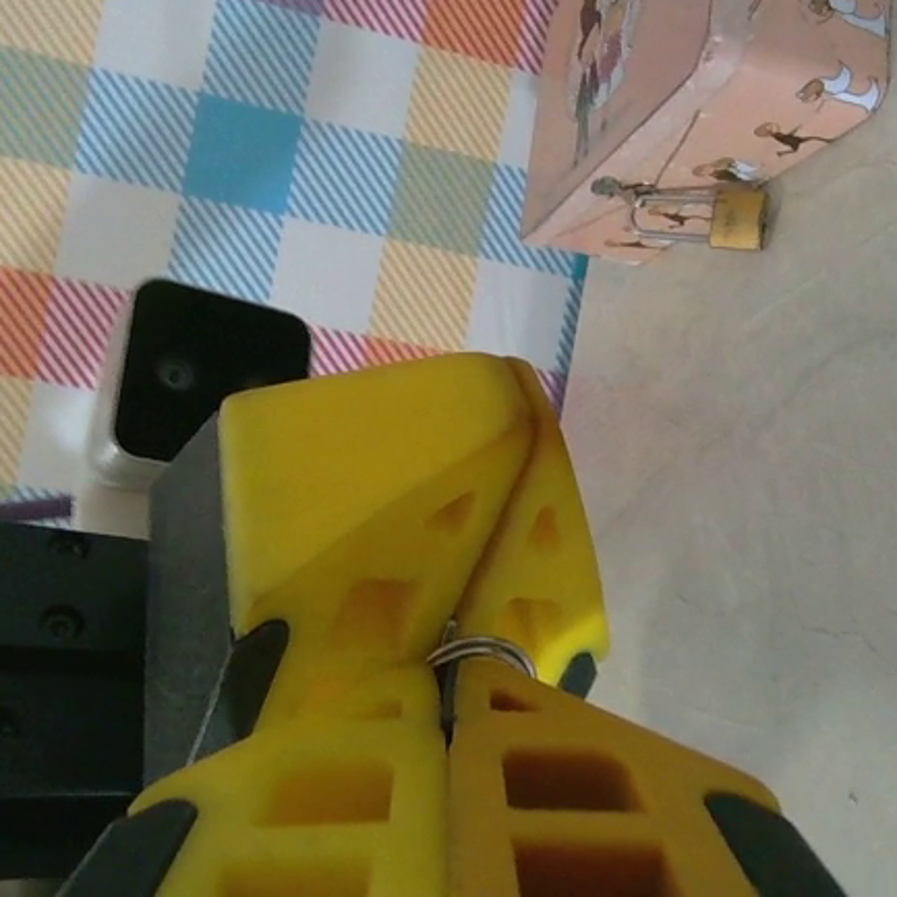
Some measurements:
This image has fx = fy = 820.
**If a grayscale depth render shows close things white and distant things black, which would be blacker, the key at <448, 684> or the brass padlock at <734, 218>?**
The brass padlock.

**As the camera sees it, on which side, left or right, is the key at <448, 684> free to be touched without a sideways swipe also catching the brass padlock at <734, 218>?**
Left.

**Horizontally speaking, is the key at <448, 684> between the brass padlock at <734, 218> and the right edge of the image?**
No.

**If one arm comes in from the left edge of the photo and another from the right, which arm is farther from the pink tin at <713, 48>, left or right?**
Left.

